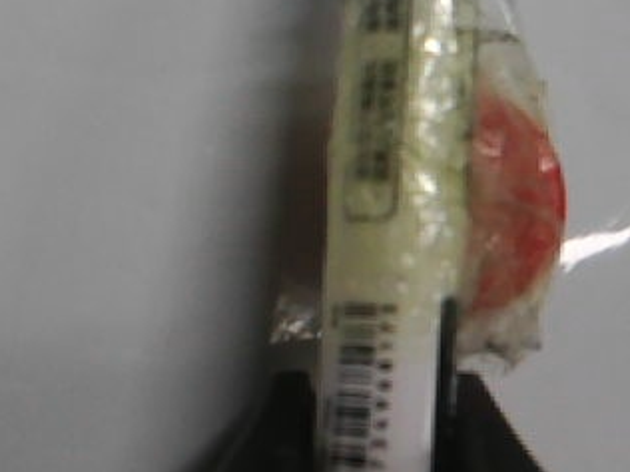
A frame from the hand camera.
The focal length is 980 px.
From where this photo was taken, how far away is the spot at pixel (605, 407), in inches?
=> ~5.9in.
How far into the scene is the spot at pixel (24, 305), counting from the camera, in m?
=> ~0.117m.
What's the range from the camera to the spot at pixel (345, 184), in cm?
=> ~10.2cm.
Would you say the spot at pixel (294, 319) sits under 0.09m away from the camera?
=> No.
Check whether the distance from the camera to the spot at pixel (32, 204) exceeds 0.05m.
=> Yes.
